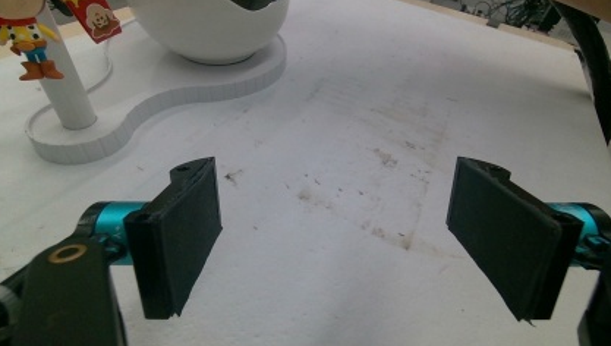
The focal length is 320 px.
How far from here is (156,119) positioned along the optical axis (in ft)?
0.799

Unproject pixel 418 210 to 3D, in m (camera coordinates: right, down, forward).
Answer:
(0.074, 0.024, 0.208)

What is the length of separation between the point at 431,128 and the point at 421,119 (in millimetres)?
15

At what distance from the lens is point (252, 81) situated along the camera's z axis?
28.1 centimetres

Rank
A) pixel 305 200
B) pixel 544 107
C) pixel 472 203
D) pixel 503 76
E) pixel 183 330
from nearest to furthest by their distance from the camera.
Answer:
pixel 472 203 → pixel 183 330 → pixel 305 200 → pixel 544 107 → pixel 503 76

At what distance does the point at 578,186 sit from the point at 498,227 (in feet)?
0.775

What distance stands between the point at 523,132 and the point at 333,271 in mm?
253

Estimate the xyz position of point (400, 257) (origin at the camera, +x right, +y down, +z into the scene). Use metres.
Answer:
(0.054, 0.048, 0.179)

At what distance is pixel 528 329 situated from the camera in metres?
0.158

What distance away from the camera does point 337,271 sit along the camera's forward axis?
16.7 centimetres

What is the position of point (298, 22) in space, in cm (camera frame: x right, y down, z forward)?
(-1.0, -20.5, 43.0)

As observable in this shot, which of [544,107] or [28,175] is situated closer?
[28,175]

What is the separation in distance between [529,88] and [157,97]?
40.6 centimetres

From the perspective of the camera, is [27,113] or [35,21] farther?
[27,113]

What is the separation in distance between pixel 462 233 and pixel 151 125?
22.2cm

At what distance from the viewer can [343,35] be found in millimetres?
418

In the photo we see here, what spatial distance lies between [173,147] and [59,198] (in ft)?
0.238

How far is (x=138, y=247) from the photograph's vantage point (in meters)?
0.068

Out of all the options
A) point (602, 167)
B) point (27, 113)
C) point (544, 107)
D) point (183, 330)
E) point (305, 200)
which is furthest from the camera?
point (544, 107)

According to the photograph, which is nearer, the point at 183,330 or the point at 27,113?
the point at 183,330

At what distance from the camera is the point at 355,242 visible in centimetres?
18.3

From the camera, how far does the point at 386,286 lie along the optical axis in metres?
0.165

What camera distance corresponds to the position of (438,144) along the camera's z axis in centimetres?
26.9
